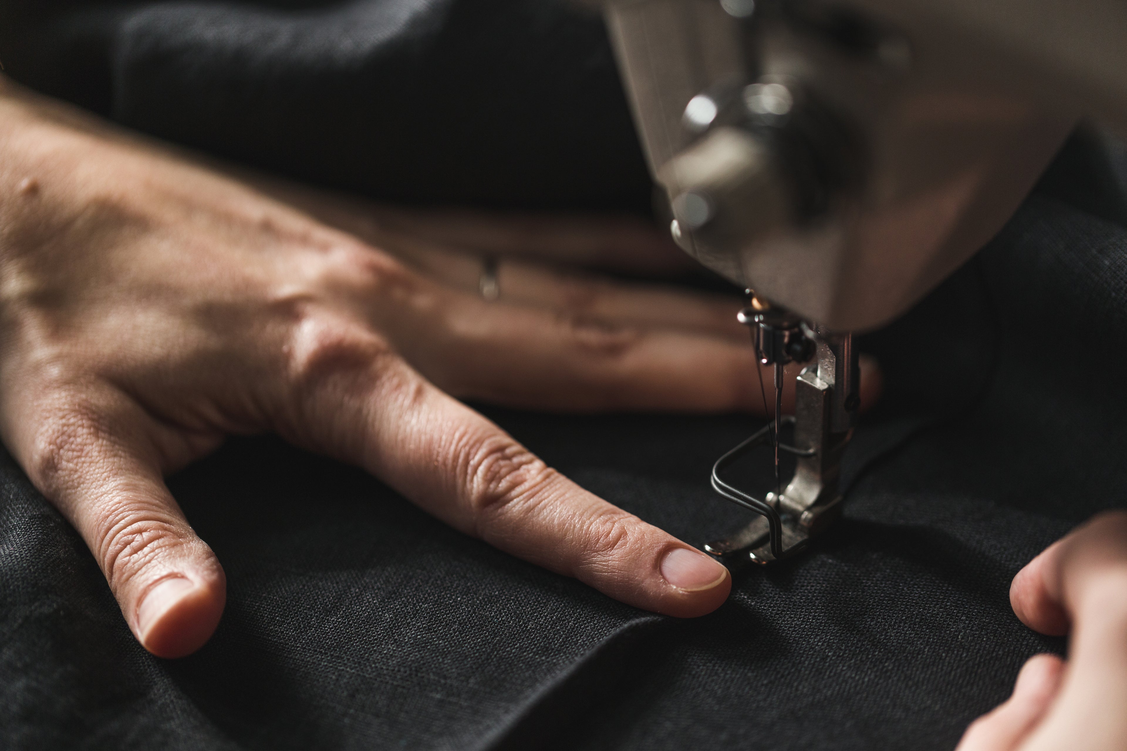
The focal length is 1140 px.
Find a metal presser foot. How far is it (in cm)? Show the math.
Location: (808, 441)
Edges: (772, 561), (813, 329)
Apparent size = √((813 − 772)² + (561 − 329)²) = 236 px
Real size ≈ 3.5 cm
Distance = focal length × real size / apparent size = 1140 × 3.5 / 236 = 16.9 cm
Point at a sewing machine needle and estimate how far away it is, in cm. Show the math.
Location: (778, 426)
Edges: (777, 501), (779, 363)
Apparent size = √((779 − 777)² + (501 − 363)²) = 138 px
Real size ≈ 2.0 cm
Distance = focal length × real size / apparent size = 1140 × 2.0 / 138 = 16.5 cm
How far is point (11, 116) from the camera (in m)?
0.213
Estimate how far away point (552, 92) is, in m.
0.232
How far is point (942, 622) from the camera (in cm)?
16.1
